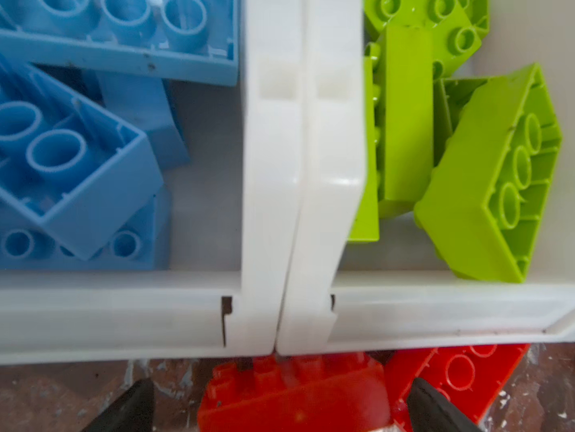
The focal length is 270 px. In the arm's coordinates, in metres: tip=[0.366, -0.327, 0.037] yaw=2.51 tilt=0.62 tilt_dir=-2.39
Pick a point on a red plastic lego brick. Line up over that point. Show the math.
Red plastic lego brick: pixel (280, 409)
Where the gripper would land: (278, 397)
Error right in the image ≈ 0.000 m
Error up in the image ≈ -0.001 m
Image right, in the arm's axes = (cos(yaw), sin(yaw)) = (cos(2.51), sin(2.51)) = (-0.807, 0.590)
Image up, in the arm's axes = (-sin(yaw), cos(yaw)) = (-0.590, -0.807)
Move = error right · image right + error up · image up = 0.000 · (-0.807, 0.590) + (-0.001) · (-0.590, -0.807) = (0.001, 0.001) m
Target = tip + move = (0.366, -0.327) + (0.001, 0.001) = (0.367, -0.326) m
Length of the move = √(0.001² + 0.001²) = 0.001 m
Lined up already (within 0.02 m)? 0.001 < 0.02, so yes
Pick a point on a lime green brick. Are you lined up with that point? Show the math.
Lime green brick: pixel (479, 209)
Where the gripper would land: (278, 397)
Error right in the image ≈ 0.048 m
Error up in the image ≈ 0.053 m
Image right, in the arm's axes = (cos(yaw), sin(yaw)) = (cos(2.51), sin(2.51)) = (-0.807, 0.590)
Image up, in the arm's axes = (-sin(yaw), cos(yaw)) = (-0.590, -0.807)
Move = error right · image right + error up · image up = 0.048 · (-0.807, 0.590) + 0.053 · (-0.590, -0.807) = (-0.070, -0.014) m
Target = tip + move = (0.366, -0.327) + (-0.070, -0.014) = (0.296, -0.341) m
Length of the move = √((-0.070)² + (-0.014)²) = 0.071 m
Lined up (within 0.02 m)? 0.071 ≥ 0.02, so no
